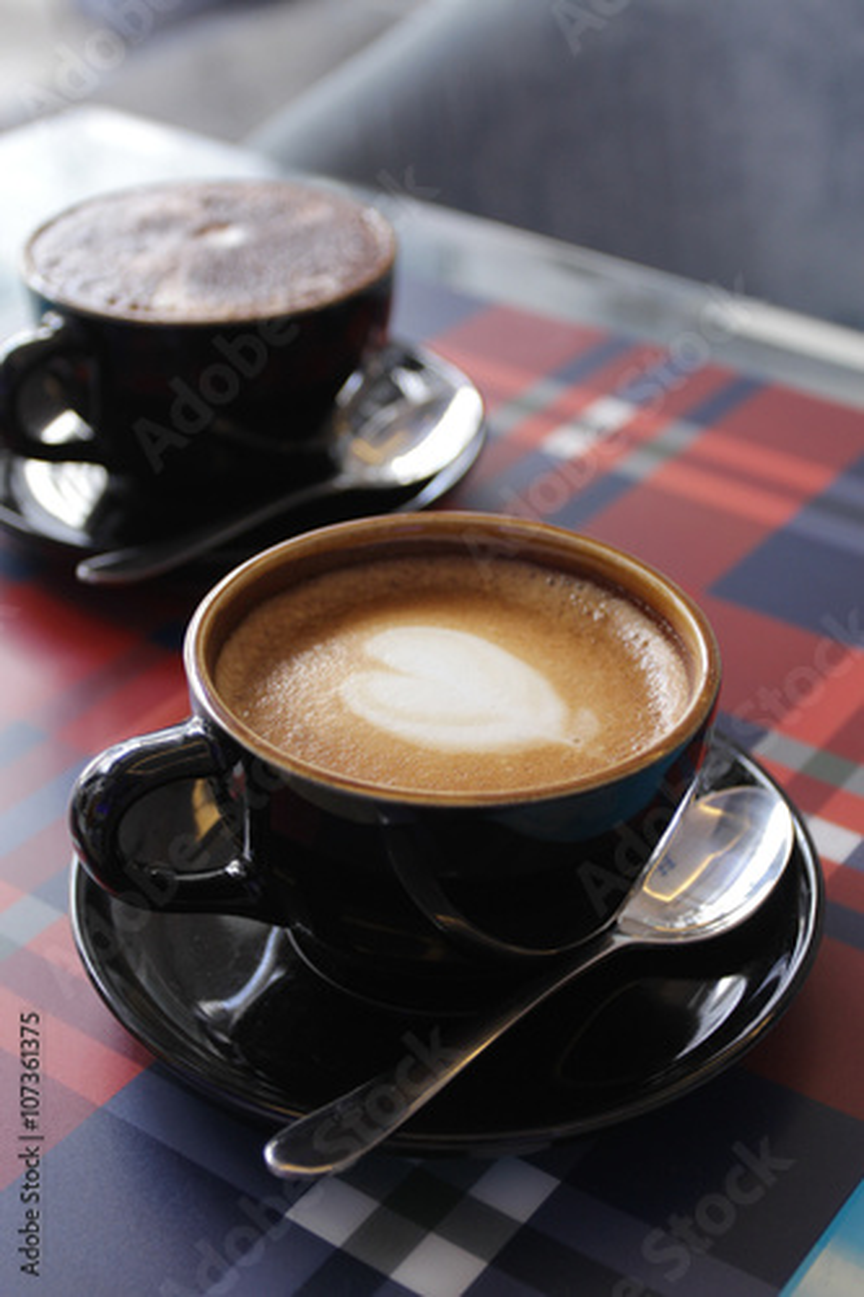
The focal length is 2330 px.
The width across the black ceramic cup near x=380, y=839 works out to nine centimetres.
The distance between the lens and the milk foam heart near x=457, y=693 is forty-five centimetres.
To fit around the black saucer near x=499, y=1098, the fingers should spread twelve centimetres.
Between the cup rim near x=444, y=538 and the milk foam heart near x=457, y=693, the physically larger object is the cup rim.
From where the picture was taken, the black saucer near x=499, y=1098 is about forty-one centimetres away.
